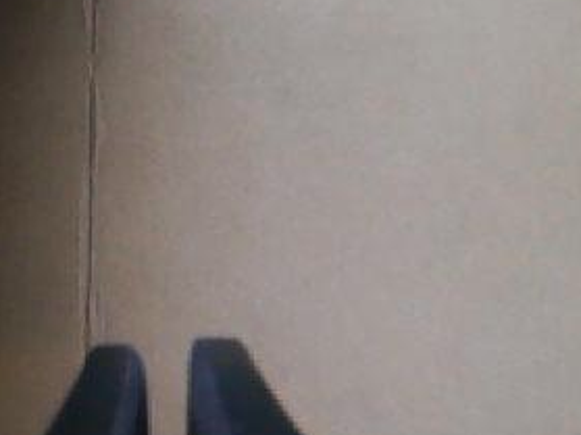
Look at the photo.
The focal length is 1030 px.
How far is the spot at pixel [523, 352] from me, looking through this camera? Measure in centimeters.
26 centimeters
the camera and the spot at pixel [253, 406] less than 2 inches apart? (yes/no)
no
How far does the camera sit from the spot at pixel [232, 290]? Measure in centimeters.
27 centimeters
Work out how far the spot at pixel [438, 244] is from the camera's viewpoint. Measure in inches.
11 inches
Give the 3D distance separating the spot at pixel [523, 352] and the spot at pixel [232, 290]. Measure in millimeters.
72 millimeters
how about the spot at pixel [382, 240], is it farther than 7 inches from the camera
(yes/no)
yes
